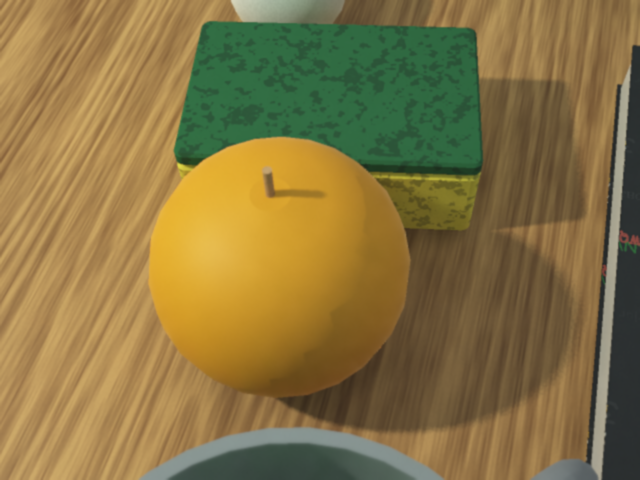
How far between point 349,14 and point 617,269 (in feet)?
0.567

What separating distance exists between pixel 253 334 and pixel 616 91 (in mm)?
202

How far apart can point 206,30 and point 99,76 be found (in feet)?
0.223

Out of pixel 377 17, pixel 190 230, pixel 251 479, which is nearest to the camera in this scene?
pixel 251 479

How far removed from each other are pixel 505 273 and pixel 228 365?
113mm

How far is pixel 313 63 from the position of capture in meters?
0.286

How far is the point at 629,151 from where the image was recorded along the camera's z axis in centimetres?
28.0

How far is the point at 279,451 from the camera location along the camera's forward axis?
0.500 ft

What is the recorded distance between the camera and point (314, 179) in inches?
8.51

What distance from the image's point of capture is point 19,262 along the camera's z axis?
11.37 inches

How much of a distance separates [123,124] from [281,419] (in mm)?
144

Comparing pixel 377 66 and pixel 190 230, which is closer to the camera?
pixel 190 230

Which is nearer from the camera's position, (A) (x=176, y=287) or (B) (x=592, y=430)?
(A) (x=176, y=287)

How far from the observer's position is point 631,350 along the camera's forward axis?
238 millimetres

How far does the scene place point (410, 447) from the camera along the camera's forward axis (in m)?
0.246

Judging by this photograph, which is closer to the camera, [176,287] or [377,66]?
[176,287]

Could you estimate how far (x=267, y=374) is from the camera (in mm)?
215

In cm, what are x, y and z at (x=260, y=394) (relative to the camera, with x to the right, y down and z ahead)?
(-1.7, 4.5, 23.1)

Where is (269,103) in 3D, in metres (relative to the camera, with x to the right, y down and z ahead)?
(-0.018, -0.047, 0.276)

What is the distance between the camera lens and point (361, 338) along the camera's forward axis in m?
0.217

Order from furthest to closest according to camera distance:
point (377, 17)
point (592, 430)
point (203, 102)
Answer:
point (377, 17), point (203, 102), point (592, 430)

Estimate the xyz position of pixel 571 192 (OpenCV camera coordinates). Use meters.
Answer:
(0.094, -0.018, 0.299)
